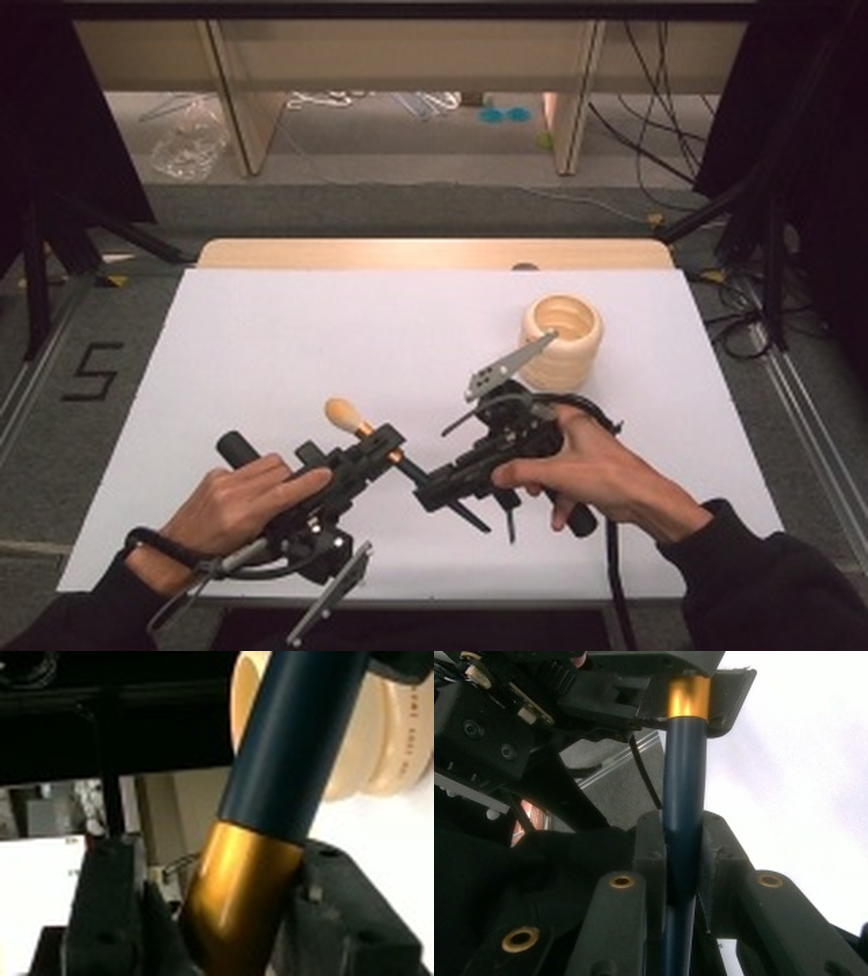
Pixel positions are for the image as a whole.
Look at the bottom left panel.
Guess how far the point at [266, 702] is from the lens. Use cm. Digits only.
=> 8.9
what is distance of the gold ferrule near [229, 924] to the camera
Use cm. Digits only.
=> 9.2
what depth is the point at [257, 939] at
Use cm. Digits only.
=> 9.4
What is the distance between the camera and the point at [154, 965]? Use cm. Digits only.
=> 8.6
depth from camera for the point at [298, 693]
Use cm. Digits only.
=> 10.5
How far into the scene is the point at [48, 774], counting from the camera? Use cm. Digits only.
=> 128.9
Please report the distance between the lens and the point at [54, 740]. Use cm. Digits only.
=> 130.5
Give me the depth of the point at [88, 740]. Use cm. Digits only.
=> 132.3
